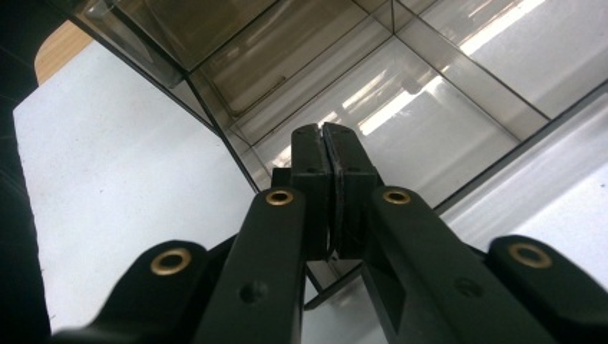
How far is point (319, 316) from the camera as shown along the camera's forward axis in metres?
0.10

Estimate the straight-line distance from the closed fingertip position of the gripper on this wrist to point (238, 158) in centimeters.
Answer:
4.0

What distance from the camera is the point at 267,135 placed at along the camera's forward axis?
13.0cm

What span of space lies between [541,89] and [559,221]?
0.143ft

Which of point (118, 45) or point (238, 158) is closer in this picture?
point (118, 45)

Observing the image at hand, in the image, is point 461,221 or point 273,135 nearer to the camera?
point 461,221

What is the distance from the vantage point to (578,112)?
95 mm

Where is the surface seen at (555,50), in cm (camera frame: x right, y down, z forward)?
(8.4, -4.1, 10.4)

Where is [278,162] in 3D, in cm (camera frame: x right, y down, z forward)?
(-1.0, -0.4, 11.9)

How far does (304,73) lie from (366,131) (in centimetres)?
4.0

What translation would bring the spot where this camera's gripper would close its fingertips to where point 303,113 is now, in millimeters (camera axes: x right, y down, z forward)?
(-5, -19, 21)

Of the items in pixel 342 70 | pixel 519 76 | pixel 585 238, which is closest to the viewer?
pixel 585 238

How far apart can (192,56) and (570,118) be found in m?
0.12

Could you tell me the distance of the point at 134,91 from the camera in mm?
171

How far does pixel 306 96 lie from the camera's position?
0.429 feet

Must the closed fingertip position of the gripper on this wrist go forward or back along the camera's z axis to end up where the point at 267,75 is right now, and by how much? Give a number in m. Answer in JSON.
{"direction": "forward", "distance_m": 0.033}

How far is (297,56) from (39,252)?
15.7cm

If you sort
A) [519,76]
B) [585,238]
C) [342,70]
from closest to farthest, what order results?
[585,238], [519,76], [342,70]

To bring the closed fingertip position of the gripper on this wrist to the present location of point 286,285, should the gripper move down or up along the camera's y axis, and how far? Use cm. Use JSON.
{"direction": "down", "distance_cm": 2.4}

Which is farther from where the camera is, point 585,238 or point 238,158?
point 238,158

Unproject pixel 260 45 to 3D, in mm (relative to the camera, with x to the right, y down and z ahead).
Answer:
(-21, -61, 148)

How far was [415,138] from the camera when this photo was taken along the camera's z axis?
0.11m

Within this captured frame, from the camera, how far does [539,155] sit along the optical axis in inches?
3.73

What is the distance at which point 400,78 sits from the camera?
4.70 inches

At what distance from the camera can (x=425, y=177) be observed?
0.341 ft

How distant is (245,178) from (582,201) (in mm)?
110

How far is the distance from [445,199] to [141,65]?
0.336 feet
